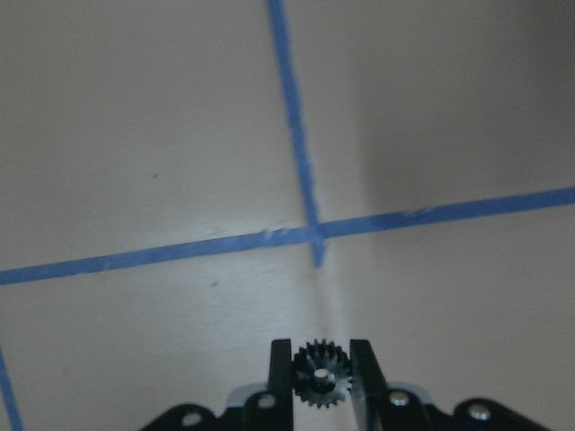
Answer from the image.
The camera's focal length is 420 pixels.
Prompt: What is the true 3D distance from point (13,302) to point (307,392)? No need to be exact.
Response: Somewhere around 241 mm.

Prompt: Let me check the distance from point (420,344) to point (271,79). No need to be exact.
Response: Estimated: 173 mm.

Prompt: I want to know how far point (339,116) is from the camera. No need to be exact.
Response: Depth: 230 mm.

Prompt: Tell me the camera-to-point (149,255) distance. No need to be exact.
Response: Its depth is about 256 mm.

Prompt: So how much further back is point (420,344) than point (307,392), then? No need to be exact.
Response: Roughly 118 mm farther from the camera.

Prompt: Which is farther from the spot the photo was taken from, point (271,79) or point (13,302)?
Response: Point (13,302) is further away.

